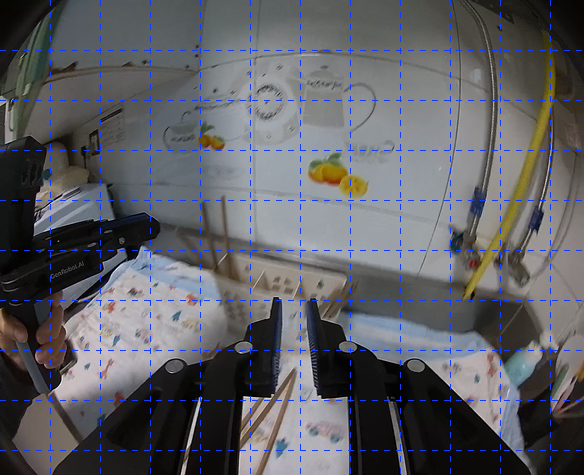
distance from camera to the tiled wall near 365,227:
37.2 cm
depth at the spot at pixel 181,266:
50.8 cm
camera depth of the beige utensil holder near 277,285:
36.9 cm
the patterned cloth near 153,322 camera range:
39.3 cm
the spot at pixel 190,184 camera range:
44.3 cm
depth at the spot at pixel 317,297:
35.4 cm
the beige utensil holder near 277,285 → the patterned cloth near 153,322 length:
28.6 cm
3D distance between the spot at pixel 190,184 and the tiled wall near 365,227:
37.0 cm
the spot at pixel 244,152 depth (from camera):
37.1 cm
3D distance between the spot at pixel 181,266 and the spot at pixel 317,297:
35.1 cm
